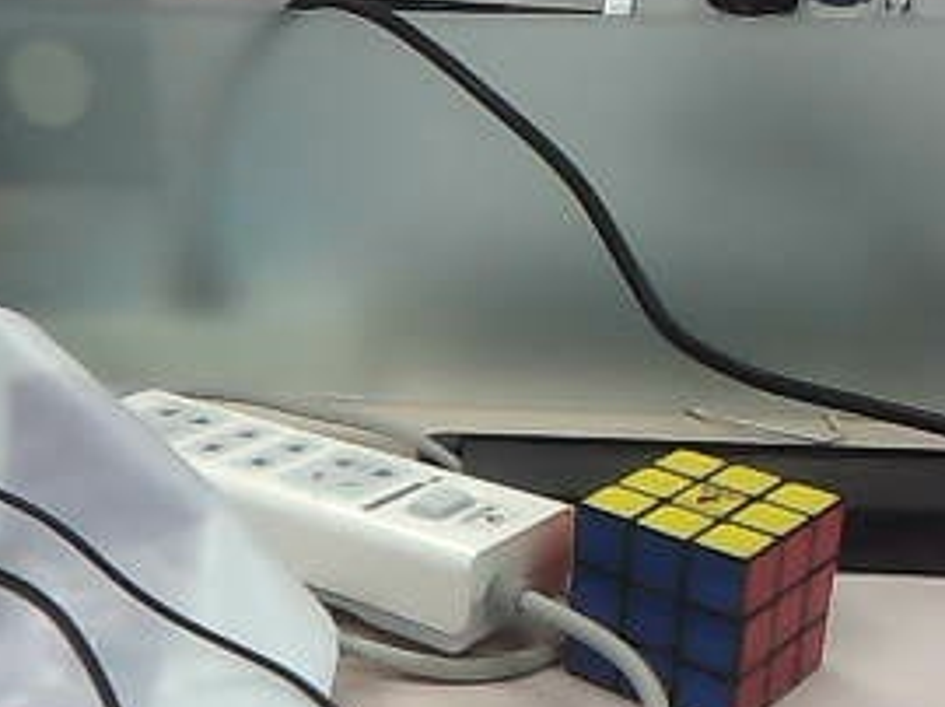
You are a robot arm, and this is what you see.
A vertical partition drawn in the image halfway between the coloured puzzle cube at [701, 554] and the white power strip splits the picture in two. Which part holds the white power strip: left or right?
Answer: Left
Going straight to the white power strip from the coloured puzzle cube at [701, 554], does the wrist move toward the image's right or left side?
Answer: Left
